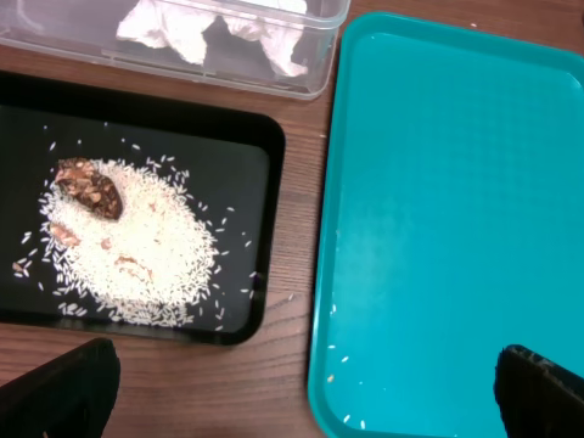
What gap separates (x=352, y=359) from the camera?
32.0cm

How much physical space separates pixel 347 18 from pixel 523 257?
30.2 cm

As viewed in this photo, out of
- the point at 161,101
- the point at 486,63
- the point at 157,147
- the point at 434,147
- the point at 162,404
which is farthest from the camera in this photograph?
the point at 486,63

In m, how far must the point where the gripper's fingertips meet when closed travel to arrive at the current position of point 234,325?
0.231

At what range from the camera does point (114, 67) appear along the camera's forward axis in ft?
1.209

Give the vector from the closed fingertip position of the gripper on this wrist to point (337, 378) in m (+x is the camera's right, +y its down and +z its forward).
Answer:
(0.033, 0.094, 0.219)

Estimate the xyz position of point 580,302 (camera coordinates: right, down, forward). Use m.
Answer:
(0.272, 0.079, 0.357)

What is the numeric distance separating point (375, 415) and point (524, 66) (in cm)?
40.0

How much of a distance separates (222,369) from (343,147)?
221 millimetres

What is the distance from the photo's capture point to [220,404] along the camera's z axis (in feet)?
0.987

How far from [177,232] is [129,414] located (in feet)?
0.455

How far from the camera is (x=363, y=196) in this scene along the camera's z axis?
0.362 meters

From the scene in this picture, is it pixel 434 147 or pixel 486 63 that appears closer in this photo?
pixel 434 147

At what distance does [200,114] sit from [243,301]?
0.157 m

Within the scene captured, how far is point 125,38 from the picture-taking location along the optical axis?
0.362m

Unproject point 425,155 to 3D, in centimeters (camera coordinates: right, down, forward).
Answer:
(13.1, -6.3, 38.2)

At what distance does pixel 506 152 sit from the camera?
15.53 inches

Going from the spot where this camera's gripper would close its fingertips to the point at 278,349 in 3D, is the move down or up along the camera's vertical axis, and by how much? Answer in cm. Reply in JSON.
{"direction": "down", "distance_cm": 7.1}

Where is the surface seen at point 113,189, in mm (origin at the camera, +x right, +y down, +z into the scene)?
(-136, -23, 307)

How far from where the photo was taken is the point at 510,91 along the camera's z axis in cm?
41.7

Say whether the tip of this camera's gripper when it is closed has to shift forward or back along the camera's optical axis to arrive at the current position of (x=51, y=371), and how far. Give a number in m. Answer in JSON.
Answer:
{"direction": "back", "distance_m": 0.020}

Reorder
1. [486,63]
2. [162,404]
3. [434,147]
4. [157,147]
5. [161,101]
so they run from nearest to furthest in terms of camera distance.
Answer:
1. [162,404]
2. [161,101]
3. [157,147]
4. [434,147]
5. [486,63]

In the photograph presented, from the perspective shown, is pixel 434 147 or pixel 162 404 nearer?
pixel 162 404

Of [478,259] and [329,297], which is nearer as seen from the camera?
[329,297]

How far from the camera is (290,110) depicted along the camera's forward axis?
1.243 feet

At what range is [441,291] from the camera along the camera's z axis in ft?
1.131

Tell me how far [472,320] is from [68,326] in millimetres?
329
